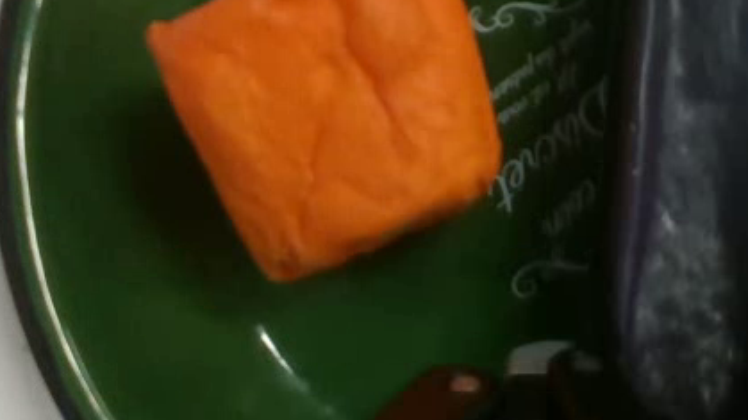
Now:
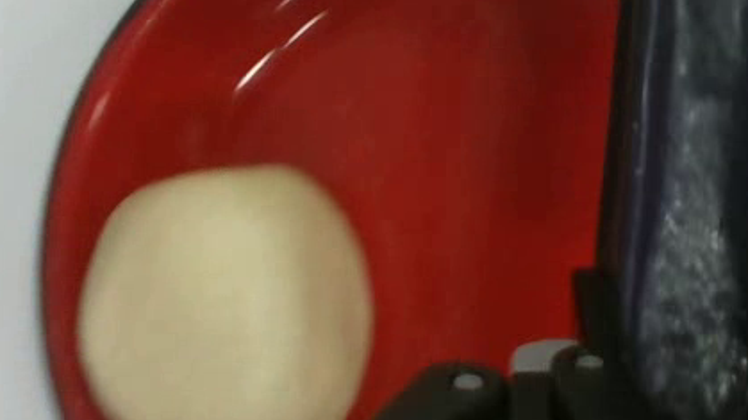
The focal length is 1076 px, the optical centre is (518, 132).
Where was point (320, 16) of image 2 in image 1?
out of view
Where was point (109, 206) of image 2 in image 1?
out of view
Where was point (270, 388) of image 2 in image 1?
out of view
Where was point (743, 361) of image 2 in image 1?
moved
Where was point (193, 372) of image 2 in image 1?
out of view
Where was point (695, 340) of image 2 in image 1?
moved
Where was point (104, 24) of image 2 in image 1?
out of view
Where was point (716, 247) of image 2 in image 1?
moved
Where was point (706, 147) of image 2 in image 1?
moved
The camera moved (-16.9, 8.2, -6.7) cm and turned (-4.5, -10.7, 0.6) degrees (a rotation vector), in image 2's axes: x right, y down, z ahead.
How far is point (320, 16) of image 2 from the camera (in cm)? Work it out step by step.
In image 1: out of view, so can't triangulate
Depth ≈ 32.3 cm
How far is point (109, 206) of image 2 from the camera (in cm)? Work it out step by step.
In image 1: out of view, so can't triangulate
Depth ≈ 30.4 cm
